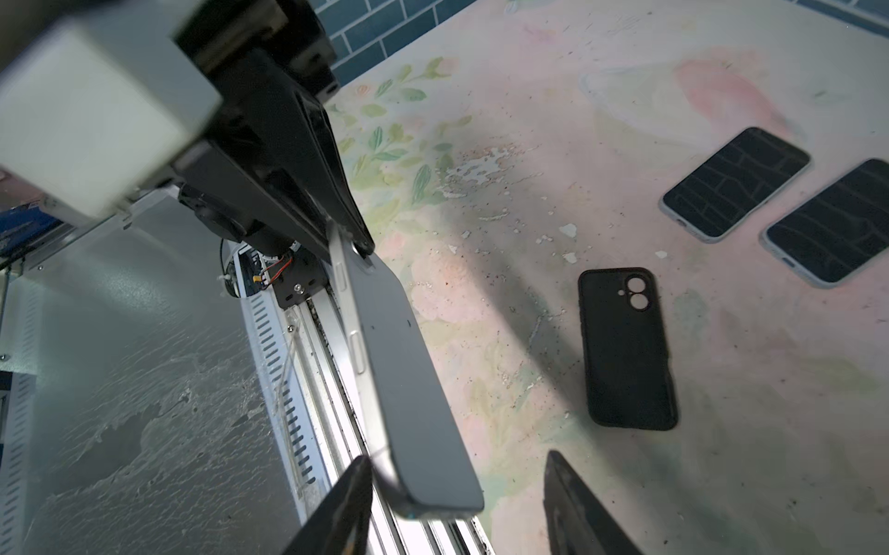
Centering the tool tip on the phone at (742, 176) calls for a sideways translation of 32.9 cm to the right.
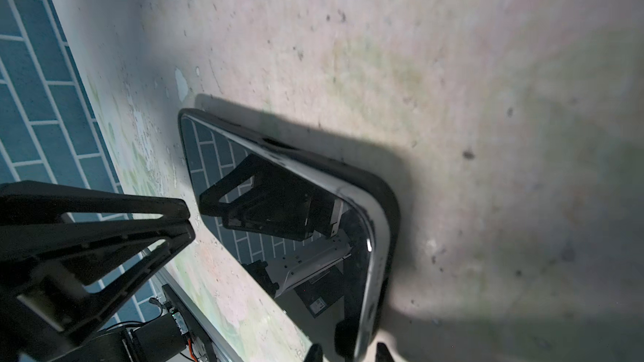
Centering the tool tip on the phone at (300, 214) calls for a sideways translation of 1.5 cm to the left.
